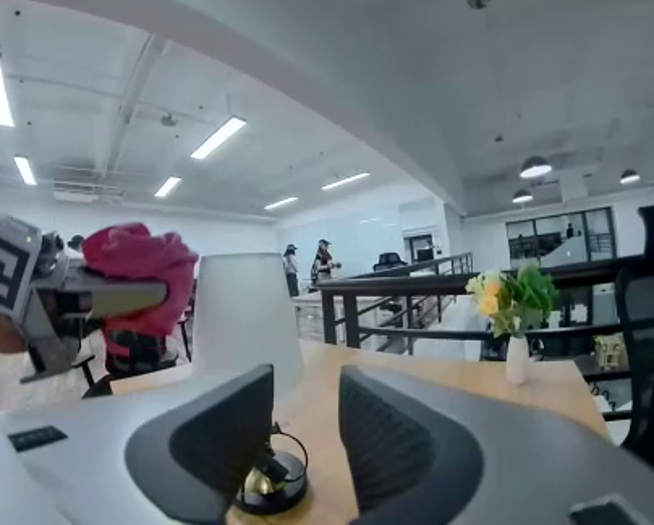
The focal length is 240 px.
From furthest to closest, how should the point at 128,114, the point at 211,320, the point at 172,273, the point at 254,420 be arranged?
the point at 128,114, the point at 211,320, the point at 172,273, the point at 254,420

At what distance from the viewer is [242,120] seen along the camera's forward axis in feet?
7.577

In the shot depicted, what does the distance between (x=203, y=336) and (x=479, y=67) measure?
3911mm

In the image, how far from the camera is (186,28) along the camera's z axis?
26.57 inches

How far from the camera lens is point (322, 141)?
13.856 ft

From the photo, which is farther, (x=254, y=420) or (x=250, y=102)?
(x=250, y=102)

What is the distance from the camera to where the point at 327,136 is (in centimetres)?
404.9

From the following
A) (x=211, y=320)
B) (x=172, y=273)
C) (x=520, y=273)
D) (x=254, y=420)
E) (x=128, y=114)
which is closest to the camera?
(x=254, y=420)

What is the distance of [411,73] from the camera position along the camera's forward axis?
2530mm

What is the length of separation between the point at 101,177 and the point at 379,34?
17.341 ft

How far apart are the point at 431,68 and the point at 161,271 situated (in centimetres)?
356.9

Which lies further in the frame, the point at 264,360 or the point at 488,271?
the point at 488,271

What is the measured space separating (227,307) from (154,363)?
163.8 centimetres

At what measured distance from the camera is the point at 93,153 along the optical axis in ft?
9.583

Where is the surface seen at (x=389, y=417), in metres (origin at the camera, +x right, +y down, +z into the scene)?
(0.021, 0.052, 0.075)

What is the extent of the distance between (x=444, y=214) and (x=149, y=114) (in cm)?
530.6

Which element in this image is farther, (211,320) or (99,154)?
(99,154)

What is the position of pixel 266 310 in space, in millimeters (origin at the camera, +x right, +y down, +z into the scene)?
(-73, 59, 290)

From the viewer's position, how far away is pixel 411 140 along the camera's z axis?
2.464m

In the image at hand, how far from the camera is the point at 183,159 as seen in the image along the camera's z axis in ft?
12.973

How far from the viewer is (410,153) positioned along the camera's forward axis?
2.377 meters

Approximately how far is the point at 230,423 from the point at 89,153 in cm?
528.1

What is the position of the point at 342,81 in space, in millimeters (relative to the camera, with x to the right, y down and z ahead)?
(121, -1218, 1411)
